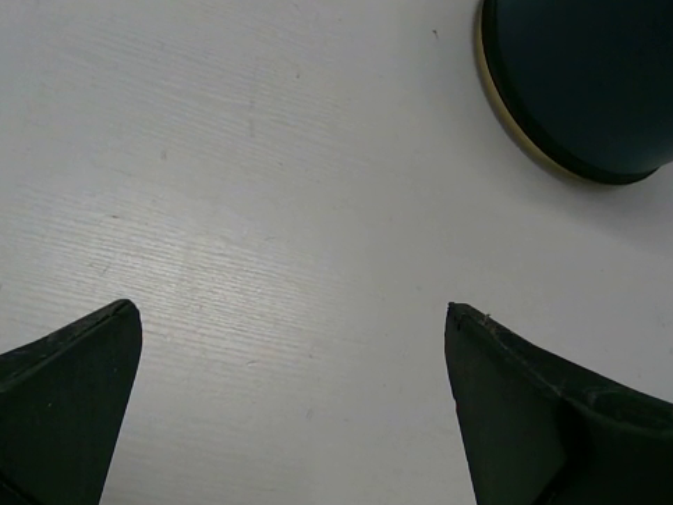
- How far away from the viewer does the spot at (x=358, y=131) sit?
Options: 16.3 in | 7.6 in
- 16.3 in
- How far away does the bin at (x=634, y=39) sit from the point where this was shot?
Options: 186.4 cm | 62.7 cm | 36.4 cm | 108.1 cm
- 36.4 cm
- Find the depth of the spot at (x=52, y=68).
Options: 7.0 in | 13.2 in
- 13.2 in
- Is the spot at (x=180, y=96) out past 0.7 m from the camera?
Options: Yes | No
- No
